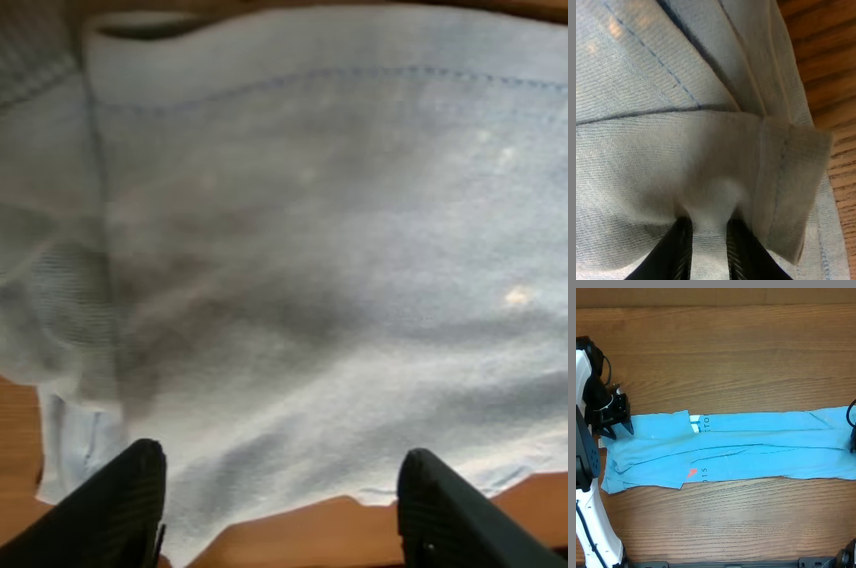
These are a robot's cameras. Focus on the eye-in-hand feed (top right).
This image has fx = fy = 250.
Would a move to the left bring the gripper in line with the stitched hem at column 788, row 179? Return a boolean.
False

